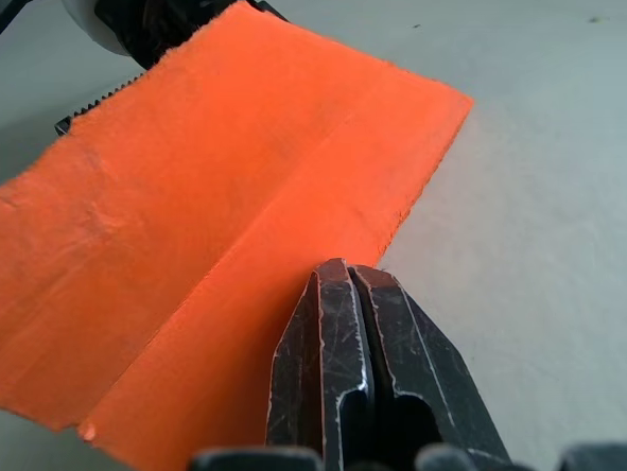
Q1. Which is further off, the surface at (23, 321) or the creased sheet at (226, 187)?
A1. the creased sheet at (226, 187)

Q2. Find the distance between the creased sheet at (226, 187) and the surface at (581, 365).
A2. 0.093 m

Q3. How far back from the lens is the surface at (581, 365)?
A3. 0.085 m

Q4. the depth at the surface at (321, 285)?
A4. 0.082 m

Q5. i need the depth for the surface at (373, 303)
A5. 0.074 m

